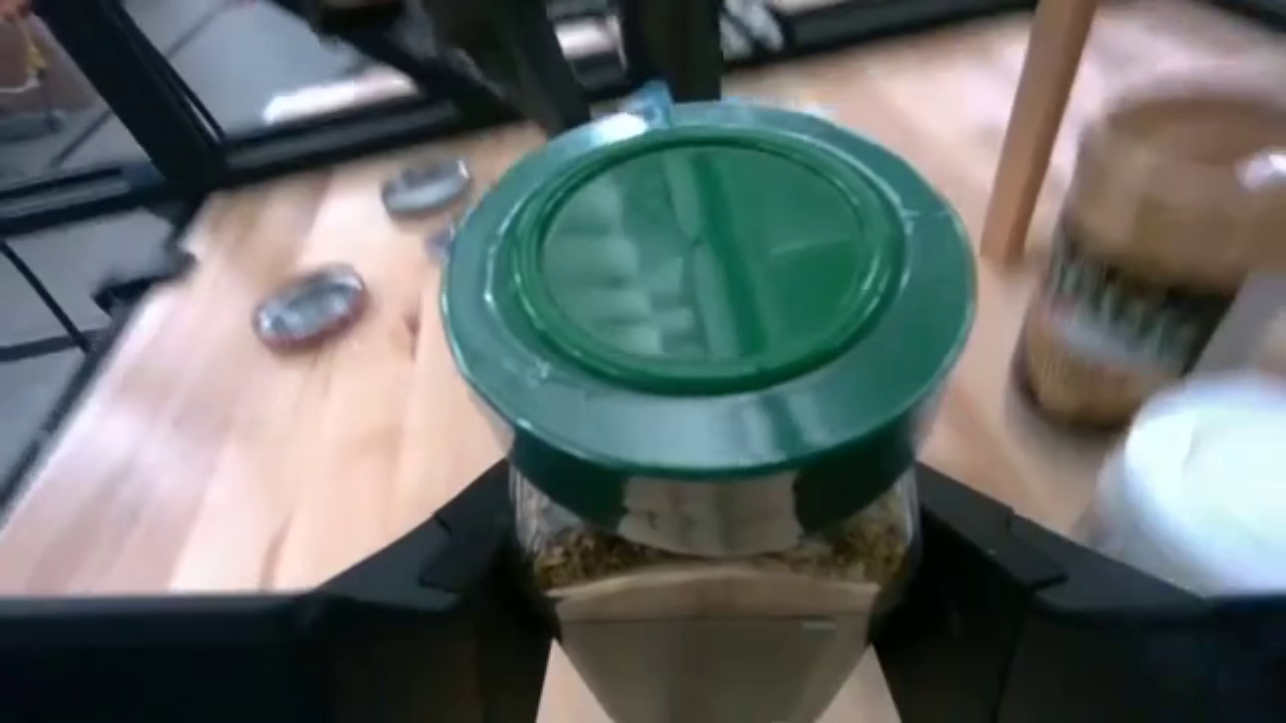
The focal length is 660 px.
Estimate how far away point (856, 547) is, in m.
0.069
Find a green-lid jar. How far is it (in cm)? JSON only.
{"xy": [708, 294], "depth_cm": 6.3}
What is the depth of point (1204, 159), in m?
0.164
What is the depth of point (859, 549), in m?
0.069
